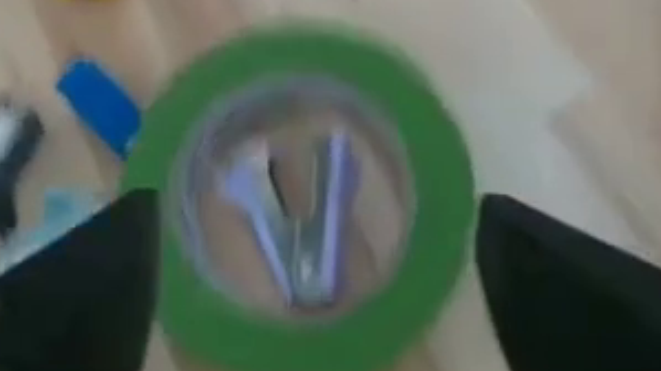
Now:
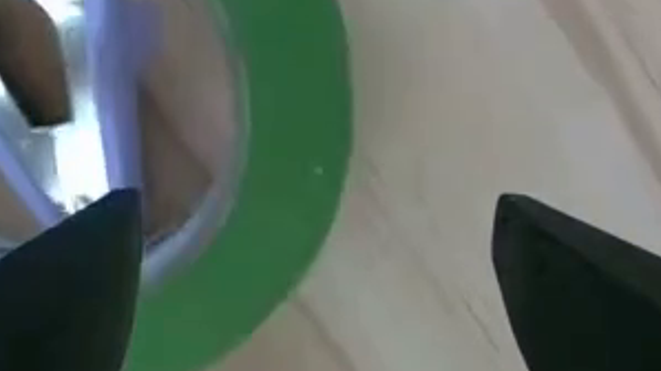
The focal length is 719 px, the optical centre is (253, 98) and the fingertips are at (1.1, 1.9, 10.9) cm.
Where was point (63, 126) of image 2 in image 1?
[302, 219]
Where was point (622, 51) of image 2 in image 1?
[647, 215]
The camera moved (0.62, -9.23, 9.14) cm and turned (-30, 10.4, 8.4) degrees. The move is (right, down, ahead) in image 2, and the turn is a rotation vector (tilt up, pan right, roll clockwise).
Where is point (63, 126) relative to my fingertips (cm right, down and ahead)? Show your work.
Same point in image 1: (302, 219)
Lens distortion: small
Without the rotation = (302, 219) rotated by (30, -10.4, -8.4) degrees = (156, -169)
Disparity in y = -169 - 126 = -295 px
Pixels from centre = -169 - 98 = -267 px
Depth = (focal length * move down - pixels from centre * move ahead) / disparity = (719 * (-9.23) - (-267) * 9.14) / (-295) = (-6636.37 - (-2440.38)) / (-295) = -4195.99 / (-295) = 14.2 cm
Right of the camera = (x - centre x) * depth / focal length = (63 - 253) * 14.2 / 719 = -3.8 cm
Down from the camera = (y - centre y) * depth / focal length = (126 - 98) * 14.2 / 719 = 0.6 cm
Offset = (right, down, depth) - fingertips = (-3.8, 0.6, 14.2) - (1.1, 1.9, 10.9) = (-4.9, -1.3, 3.3) cm
Between the fingers? no
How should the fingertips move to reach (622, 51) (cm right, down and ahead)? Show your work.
Same point in image 1: (647, 215)
Lens distortion: small
Without the rotation = (647, 215) rotated by (30, -10.4, -8.4) degrees = (495, -219)
Disparity in y = -219 - 51 = -270 px
Pixels from centre = -219 - 98 = -317 px
Depth = (focal length * move down - pixels from centre * move ahead) / disparity = (719 * (-9.23) - (-317) * 9.14) / (-270) = (-6636.37 - (-2897.38)) / (-270) = -3738.99 / (-270) = 13.8 cm
Right of the camera = (x - centre x) * depth / focal length = (622 - 253) * 13.8 / 719 = 7.1 cm
Down from the camera = (y - centre y) * depth / focal length = (51 - 98) * 13.8 / 719 = -0.9 cm
Offset = (right, down, depth) - fingertips = (7.1, -0.9, 13.8) - (1.1, 1.9, 10.9) = (6.0, -2.8, 2.9) cm
Between the fingers? no
